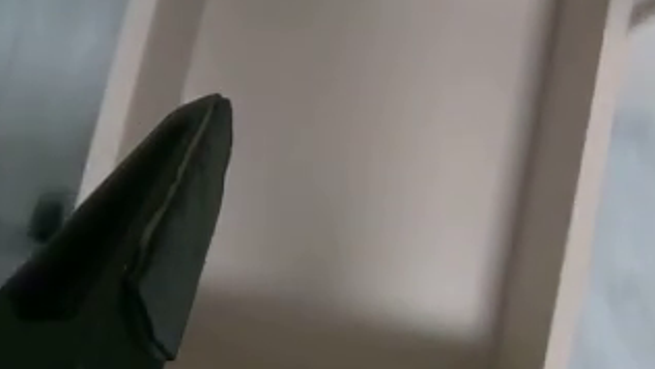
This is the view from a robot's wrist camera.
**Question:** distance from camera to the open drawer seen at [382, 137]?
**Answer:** 59.6 centimeters.

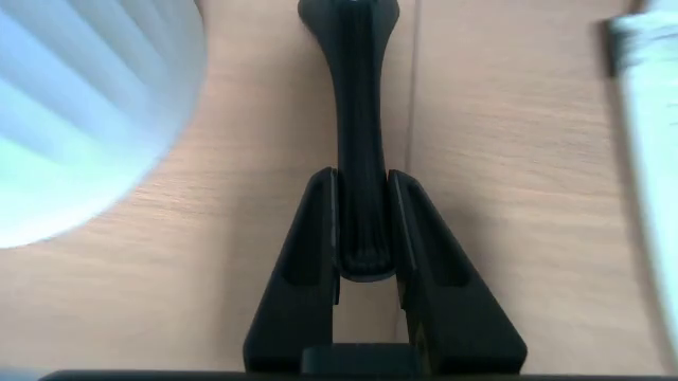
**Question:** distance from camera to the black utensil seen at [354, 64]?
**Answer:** 13.3 centimeters.

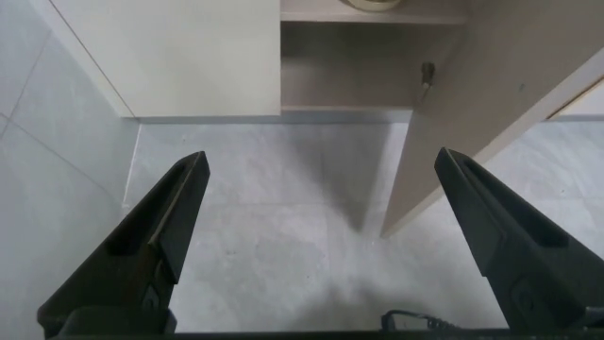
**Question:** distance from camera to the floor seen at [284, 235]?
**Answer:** 83.1 centimeters.

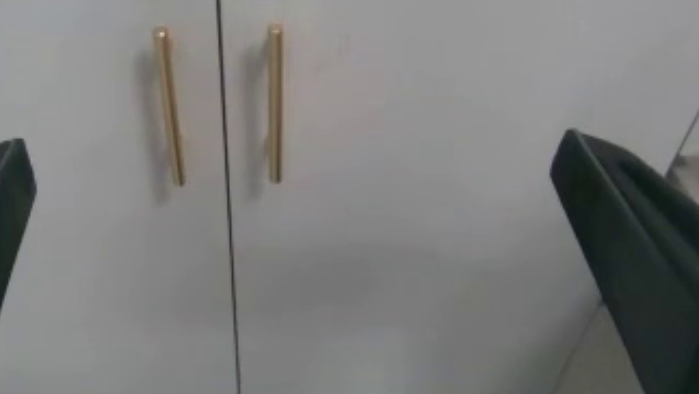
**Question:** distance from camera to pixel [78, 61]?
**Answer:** 48.1 centimeters.

